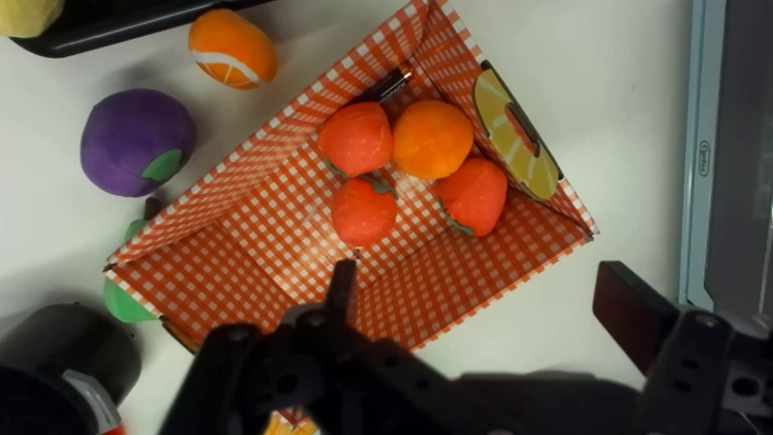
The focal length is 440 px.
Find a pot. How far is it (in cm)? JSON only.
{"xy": [96, 344], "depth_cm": 37.3}
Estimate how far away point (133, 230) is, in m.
0.35
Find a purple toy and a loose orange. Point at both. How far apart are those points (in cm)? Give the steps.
Purple toy: at (136, 133), depth ~ 29.2 cm
Loose orange: at (232, 48), depth ~ 28.4 cm
Gap in the image plane ~ 8.5 cm
Depth gap = 29.2 - 28.4 = 0.8 cm
Distance = sqrt(gap in the image plane**2 + depth gap**2) = sqrt(8.5**2 + 0.8**2) = 8.5 cm
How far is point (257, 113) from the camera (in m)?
0.35
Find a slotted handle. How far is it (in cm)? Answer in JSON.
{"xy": [513, 136], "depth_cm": 23.8}
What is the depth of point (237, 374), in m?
0.09
